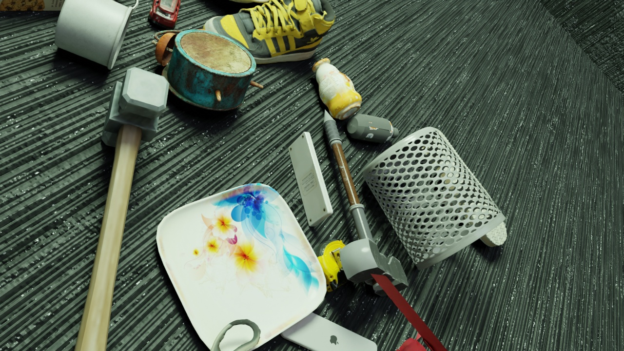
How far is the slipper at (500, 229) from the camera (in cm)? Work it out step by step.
Edges: (439, 130), (489, 246)
Real span parallel to the image plane ≈ 24.8 cm
Span in pixels = √((489 - 439)² + (246 - 130)²) = 126 px
Focal length ≈ 450 px
Distance from the camera = focal length × real span / span in pixels = 450 × 24.8 / 126 = 88.6 cm
